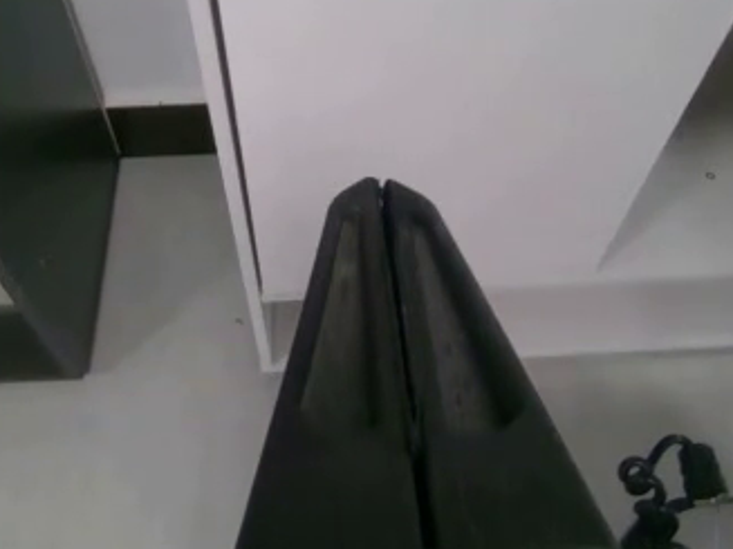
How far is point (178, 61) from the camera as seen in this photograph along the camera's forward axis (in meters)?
0.600

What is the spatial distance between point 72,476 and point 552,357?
0.381 metres

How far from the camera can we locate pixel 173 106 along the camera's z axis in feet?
2.102

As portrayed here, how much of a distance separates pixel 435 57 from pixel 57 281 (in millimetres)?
335

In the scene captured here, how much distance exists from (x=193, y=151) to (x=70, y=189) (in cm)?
17.0

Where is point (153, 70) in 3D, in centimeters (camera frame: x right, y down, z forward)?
(-18.2, -17.4, 60.6)

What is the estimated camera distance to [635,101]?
0.349 m

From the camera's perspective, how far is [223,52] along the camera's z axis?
1.010ft

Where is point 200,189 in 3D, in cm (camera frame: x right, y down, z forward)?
(-15.7, -8.1, 68.2)

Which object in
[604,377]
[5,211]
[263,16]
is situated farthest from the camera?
[604,377]

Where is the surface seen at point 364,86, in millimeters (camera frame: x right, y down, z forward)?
(-1, -85, 328)

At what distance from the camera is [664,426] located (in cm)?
57.4

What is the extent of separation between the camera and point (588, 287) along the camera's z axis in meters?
0.604

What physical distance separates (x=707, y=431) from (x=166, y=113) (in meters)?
0.519

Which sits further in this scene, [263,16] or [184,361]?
[184,361]

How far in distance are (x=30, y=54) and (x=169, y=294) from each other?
23.0cm

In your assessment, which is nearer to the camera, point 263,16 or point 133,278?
point 263,16

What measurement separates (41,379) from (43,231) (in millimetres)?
137

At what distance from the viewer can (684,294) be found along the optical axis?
0.604m

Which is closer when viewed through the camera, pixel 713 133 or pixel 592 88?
pixel 592 88

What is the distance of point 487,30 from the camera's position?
0.306 m

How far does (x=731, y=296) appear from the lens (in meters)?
0.605

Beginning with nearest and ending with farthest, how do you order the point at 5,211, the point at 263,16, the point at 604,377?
the point at 263,16
the point at 5,211
the point at 604,377
